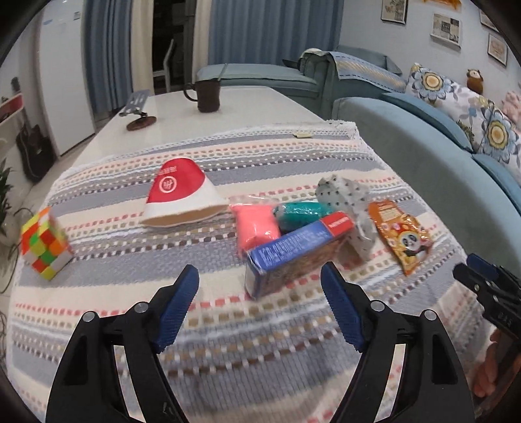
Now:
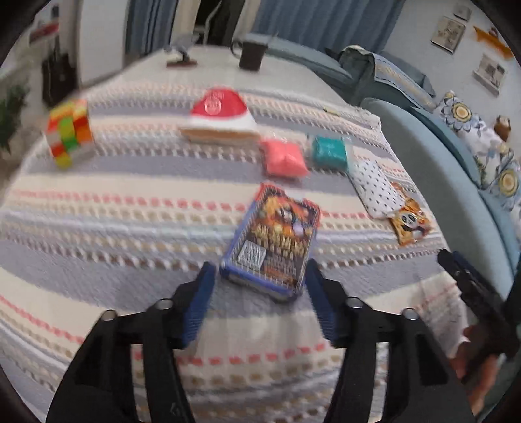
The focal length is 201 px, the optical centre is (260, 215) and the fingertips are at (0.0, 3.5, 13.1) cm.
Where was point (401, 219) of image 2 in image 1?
[402, 244]
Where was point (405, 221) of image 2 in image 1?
[407, 245]
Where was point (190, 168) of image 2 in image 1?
[161, 265]
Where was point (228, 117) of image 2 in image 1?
[186, 194]
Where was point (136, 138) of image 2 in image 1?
[105, 237]
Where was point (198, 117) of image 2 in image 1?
[155, 203]
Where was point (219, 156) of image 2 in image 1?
[187, 241]
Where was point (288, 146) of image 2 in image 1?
[256, 210]
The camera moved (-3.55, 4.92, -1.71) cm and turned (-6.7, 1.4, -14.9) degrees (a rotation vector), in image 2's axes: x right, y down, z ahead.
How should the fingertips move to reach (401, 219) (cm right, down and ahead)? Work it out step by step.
Same point in image 1: (402, 244)
Lens distortion: too large to triangulate
Estimated depth ≈ 22.2 cm
Right of the camera ≈ 18.9 cm
Down from the camera ≈ 0.6 cm
Offset = (right, down, depth) − fingertips = (18.9, 0.6, 22.2) − (0.0, 3.5, 13.1) = (18.9, -2.9, 9.1) cm
Between the fingers? no
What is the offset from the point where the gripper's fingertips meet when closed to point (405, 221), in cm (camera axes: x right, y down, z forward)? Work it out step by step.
Same point in image 1: (407, 245)
Lens distortion: too large to triangulate
Estimated depth ≈ 22.1 cm
Right of the camera ≈ 19.7 cm
Down from the camera ≈ 0.8 cm
Offset = (right, down, depth) − fingertips = (19.7, 0.8, 22.1) − (0.0, 3.5, 13.1) = (19.7, -2.7, 9.0) cm
Between the fingers? no
